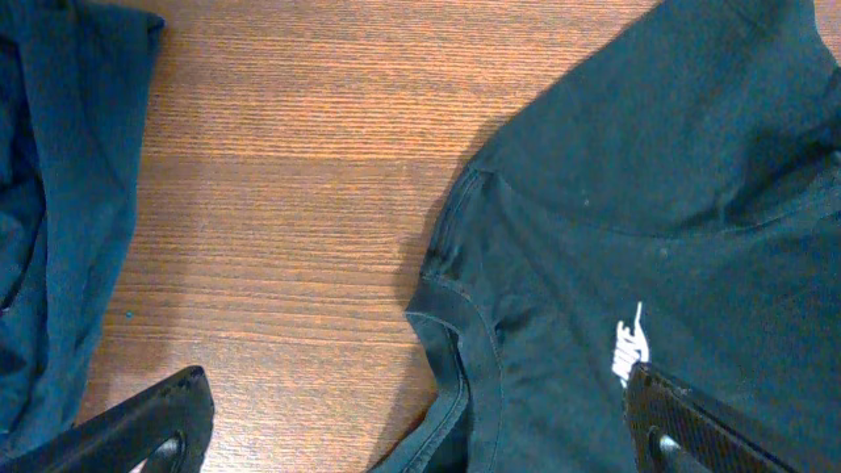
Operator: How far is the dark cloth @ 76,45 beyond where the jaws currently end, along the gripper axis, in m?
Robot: Approx. 0.155 metres.
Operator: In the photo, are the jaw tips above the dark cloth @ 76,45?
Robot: No.
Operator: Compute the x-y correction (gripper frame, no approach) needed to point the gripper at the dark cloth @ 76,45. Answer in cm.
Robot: It's 16.8 centimetres left and 6.6 centimetres up in the gripper's frame.
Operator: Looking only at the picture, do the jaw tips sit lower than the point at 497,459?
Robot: No.
